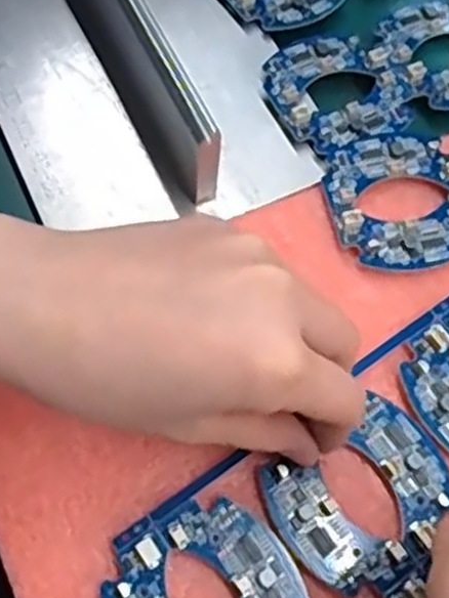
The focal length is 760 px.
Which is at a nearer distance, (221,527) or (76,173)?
(221,527)

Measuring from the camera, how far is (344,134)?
13.96 inches

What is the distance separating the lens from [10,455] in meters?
0.30

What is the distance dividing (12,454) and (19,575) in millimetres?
44

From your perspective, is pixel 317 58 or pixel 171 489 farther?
pixel 317 58

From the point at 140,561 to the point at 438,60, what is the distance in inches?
10.95

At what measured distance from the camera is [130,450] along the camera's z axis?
300mm

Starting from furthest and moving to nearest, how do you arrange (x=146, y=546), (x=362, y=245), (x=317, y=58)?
1. (x=317, y=58)
2. (x=362, y=245)
3. (x=146, y=546)

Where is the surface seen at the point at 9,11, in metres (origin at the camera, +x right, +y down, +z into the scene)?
(-0.112, -0.150, 0.383)

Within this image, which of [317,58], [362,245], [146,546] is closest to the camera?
[146,546]

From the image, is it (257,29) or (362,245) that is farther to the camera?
(257,29)

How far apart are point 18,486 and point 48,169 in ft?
0.47

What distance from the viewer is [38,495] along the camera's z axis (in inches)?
11.50

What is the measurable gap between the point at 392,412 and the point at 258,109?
156mm

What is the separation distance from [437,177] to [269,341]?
6.48 inches

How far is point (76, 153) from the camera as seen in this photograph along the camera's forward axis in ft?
1.15

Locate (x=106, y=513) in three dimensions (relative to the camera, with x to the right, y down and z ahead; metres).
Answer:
(-0.045, 0.080, 0.290)

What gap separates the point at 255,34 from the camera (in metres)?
0.38

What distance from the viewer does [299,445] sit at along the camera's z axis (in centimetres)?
27.7

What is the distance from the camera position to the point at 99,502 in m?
0.29

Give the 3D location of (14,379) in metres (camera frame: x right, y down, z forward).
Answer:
(-0.063, 0.024, 0.228)

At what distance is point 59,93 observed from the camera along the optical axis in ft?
1.20

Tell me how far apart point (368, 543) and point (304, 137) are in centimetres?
17.7
